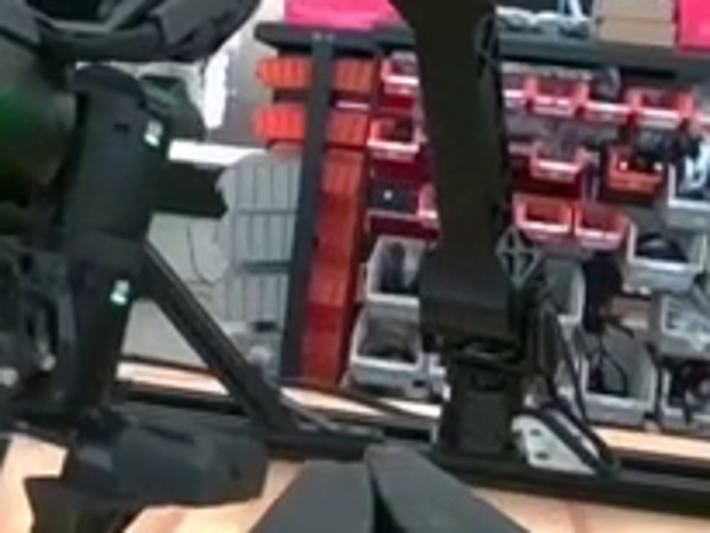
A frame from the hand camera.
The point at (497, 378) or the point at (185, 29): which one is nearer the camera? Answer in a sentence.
The point at (185, 29) is nearer.

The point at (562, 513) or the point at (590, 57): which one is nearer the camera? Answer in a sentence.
The point at (562, 513) is nearer.

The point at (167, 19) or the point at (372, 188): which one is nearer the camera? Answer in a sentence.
The point at (167, 19) is nearer.

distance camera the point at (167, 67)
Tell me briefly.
396 mm or so.

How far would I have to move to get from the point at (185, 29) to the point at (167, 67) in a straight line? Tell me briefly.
About 19 mm.

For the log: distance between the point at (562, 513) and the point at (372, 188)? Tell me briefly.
Approximately 1846 mm.

